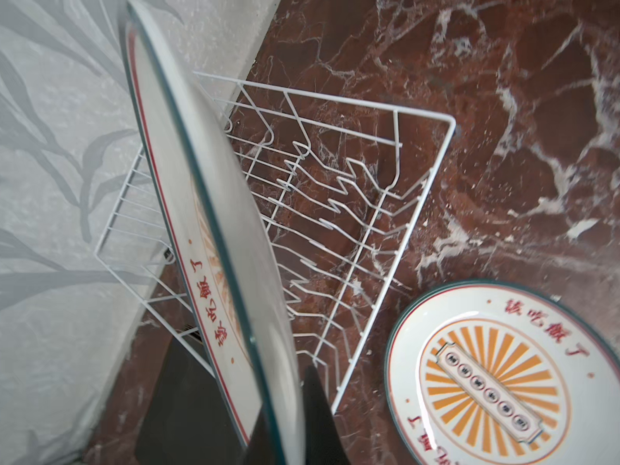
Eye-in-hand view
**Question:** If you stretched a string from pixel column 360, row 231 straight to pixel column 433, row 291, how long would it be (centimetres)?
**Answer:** 11.9

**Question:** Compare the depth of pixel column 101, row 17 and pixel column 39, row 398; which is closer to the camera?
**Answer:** pixel column 101, row 17

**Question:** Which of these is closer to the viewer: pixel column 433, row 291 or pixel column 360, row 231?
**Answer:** pixel column 433, row 291

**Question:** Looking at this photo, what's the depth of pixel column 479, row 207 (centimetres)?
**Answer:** 32.7

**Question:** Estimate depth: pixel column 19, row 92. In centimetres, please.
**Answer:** 31.3

